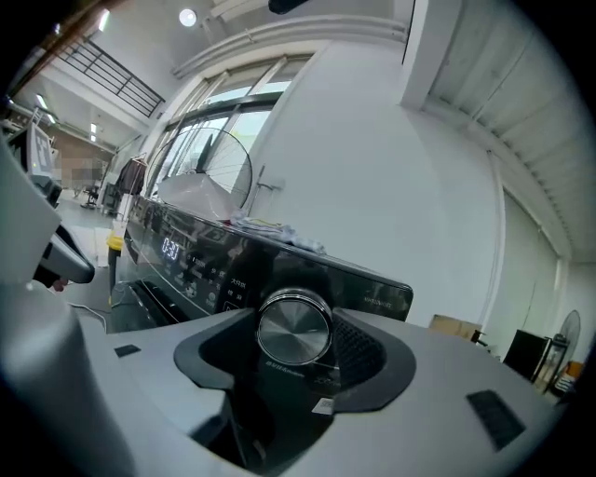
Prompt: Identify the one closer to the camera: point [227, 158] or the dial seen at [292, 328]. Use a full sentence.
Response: Of point [227, 158] and the dial seen at [292, 328], the camera is closer to the dial seen at [292, 328].

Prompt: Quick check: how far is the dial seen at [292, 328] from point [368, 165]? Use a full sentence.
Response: Between the dial seen at [292, 328] and point [368, 165], the distance is 105.9 centimeters.

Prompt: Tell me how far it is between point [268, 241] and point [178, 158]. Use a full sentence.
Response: A straight line from point [268, 241] to point [178, 158] would be 277.2 centimeters long.

